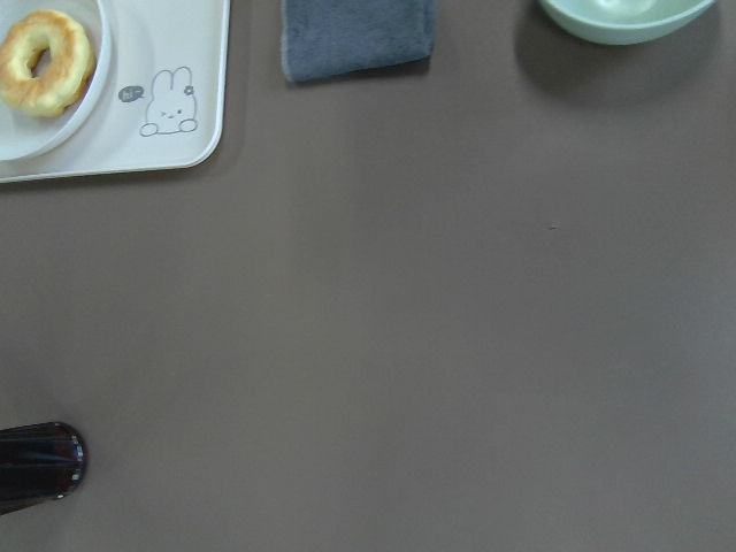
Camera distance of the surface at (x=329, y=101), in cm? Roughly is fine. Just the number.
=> 44
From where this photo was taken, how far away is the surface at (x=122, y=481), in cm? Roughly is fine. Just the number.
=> 44
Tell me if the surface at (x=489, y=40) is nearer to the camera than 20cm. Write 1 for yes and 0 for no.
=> 0
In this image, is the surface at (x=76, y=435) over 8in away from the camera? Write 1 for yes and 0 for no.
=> 1
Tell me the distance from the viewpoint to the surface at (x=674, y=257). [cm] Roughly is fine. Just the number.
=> 35
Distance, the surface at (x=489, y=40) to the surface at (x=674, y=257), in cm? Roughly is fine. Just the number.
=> 21
